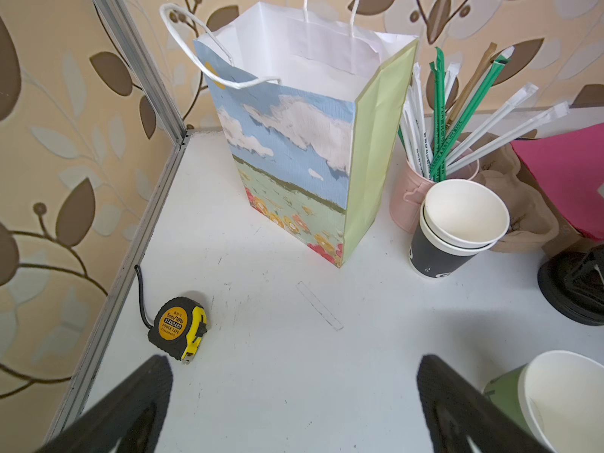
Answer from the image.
Q1. Checking: how far is the spot at (86, 32) from my camera right now?
(A) 70.6 cm
(B) 118.2 cm
(C) 42.2 cm
A1. (C) 42.2 cm

Q2. Please identify which of the spot at (94, 311) and the spot at (274, 364) is nearest the camera.
(A) the spot at (274, 364)
(B) the spot at (94, 311)
A2. (A) the spot at (274, 364)

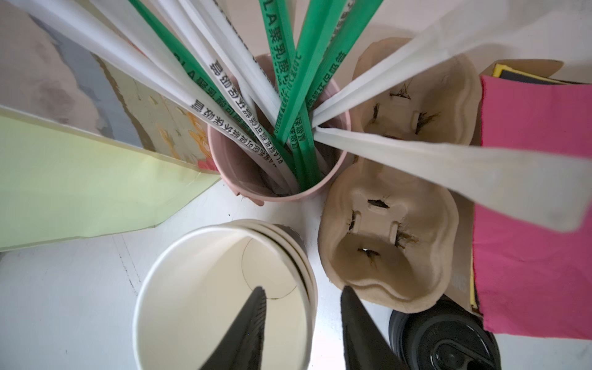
Q3. Checking: how far is the spot at (488, 77) from my camera right now?
(A) 5.6 cm
(B) 18.1 cm
(C) 3.1 cm
(D) 10.0 cm
A3. (B) 18.1 cm

Q4. Please identify which of the spot at (305, 134) and the spot at (126, 342) is nearest the camera.
(A) the spot at (305, 134)
(B) the spot at (126, 342)
A4. (A) the spot at (305, 134)

